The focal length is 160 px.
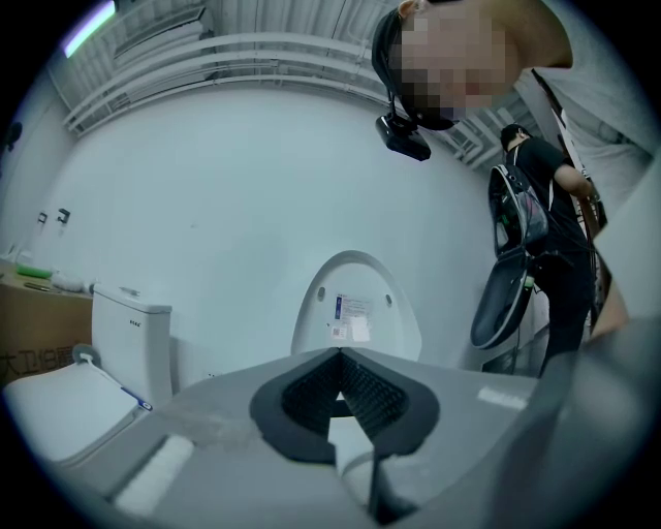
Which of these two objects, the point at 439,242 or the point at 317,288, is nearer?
the point at 317,288

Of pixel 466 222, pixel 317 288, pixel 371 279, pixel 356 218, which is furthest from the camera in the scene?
pixel 466 222

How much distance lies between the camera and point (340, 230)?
0.666 m

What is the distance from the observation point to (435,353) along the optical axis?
65.5 centimetres

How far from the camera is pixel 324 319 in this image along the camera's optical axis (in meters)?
0.493

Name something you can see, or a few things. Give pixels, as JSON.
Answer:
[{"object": "backpack", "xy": [537, 228]}]

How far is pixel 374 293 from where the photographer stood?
0.577m

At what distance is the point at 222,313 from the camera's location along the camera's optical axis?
0.484 m

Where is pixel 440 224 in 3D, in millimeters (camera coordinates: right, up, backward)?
(686, 282, -866)

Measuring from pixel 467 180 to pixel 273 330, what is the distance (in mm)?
2104

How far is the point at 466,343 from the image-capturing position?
0.731 metres

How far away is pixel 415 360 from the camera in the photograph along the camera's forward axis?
17.37 inches

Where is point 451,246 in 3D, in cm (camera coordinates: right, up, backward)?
(75.7, 14.2, -85.2)

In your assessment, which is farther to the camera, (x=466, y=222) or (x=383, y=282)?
(x=466, y=222)

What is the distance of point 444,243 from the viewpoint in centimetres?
83.6

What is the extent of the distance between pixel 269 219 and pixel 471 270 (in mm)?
1269

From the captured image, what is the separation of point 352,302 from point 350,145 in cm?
95.1

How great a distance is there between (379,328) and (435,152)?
66.35 inches
